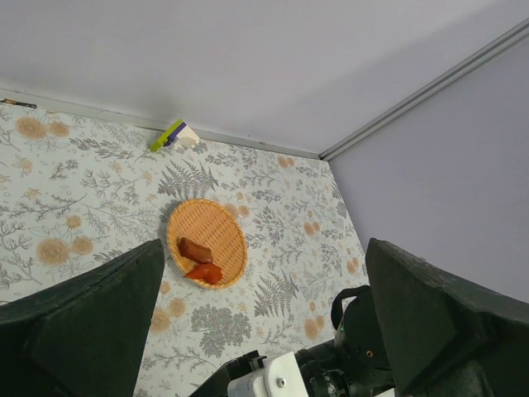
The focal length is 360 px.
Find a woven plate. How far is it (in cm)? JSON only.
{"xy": [202, 222], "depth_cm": 68.9}
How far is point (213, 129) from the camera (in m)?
0.850
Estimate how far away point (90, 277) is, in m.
0.099
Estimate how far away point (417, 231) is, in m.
1.023
